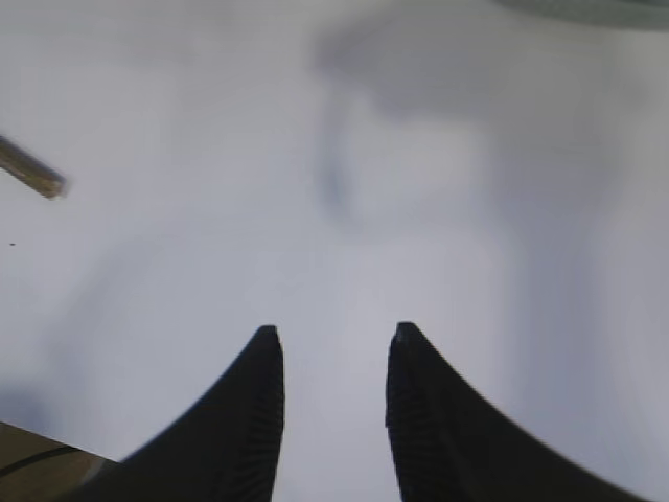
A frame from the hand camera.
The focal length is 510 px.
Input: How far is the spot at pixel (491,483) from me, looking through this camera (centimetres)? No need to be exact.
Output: 6 cm.
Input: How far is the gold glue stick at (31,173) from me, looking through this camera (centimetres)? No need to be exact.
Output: 35 cm.
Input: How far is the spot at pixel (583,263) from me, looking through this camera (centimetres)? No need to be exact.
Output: 31 cm.
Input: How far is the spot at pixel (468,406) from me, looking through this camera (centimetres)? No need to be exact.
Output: 8 cm.
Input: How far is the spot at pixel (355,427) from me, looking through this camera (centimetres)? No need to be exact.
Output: 34 cm.
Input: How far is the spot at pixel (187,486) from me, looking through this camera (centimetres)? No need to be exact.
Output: 6 cm.
